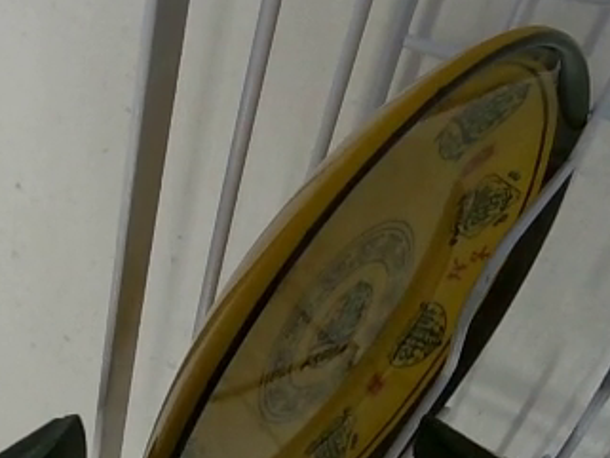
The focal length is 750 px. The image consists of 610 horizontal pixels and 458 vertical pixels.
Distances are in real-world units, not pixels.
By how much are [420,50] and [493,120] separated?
0.05 m

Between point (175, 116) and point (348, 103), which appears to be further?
point (175, 116)

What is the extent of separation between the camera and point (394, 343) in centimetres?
20.8

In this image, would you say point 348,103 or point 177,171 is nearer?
point 348,103

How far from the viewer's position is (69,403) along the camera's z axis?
0.33m

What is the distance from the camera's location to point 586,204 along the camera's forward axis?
0.21m

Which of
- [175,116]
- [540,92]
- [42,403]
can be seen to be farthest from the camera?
[42,403]

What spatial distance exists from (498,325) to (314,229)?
0.15 metres

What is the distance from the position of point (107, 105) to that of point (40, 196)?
2.14 inches

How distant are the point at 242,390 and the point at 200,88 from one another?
12.8 cm

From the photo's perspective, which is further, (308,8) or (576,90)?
(308,8)

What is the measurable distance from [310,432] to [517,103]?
9.3 cm

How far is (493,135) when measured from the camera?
0.582 feet

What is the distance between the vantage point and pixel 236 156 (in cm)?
25.0

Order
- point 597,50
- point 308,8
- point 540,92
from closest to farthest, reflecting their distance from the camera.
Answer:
point 540,92 → point 597,50 → point 308,8

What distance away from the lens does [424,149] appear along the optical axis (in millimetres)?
156

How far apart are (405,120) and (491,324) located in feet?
0.44

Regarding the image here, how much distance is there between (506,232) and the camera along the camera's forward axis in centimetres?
21.2

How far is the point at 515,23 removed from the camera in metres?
0.20

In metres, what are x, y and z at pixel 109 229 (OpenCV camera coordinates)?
(-0.075, 0.000, 0.283)

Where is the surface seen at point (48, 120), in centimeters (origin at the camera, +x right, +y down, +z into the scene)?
(-9.4, -3.9, 27.5)

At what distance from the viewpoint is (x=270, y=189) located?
0.25m

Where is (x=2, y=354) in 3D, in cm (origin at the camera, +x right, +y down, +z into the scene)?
(-14.3, 5.9, 33.9)
